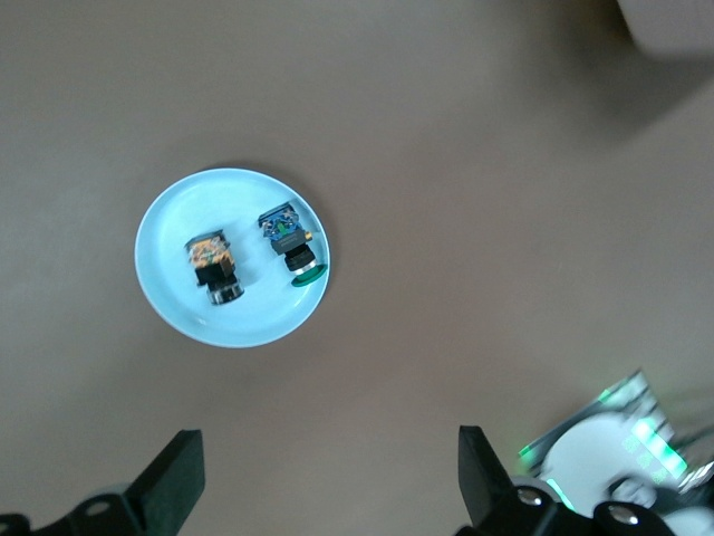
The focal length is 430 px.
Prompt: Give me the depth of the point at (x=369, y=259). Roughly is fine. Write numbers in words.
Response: Forty-six centimetres

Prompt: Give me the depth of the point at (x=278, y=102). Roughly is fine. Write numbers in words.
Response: Thirty-nine centimetres

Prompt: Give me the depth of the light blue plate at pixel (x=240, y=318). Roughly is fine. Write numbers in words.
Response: Forty-six centimetres

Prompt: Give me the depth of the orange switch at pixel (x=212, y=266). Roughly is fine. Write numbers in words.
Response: Forty-one centimetres

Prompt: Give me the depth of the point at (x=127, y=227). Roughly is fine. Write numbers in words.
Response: Forty-one centimetres

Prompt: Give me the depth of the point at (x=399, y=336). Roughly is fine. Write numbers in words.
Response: Fifty centimetres

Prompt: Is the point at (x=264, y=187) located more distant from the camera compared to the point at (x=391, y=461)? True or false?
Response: False

